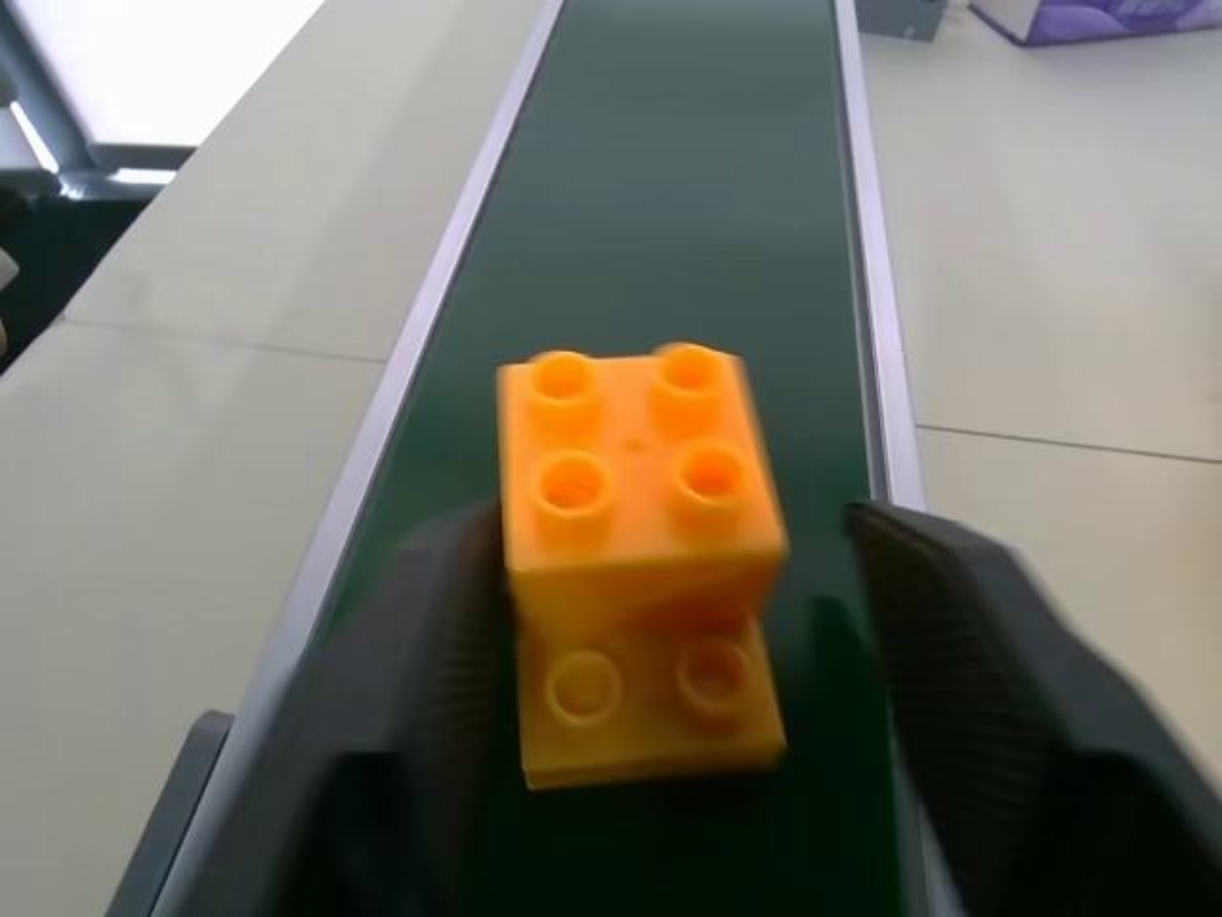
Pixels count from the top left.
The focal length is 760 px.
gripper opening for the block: 3cm
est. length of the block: 5cm
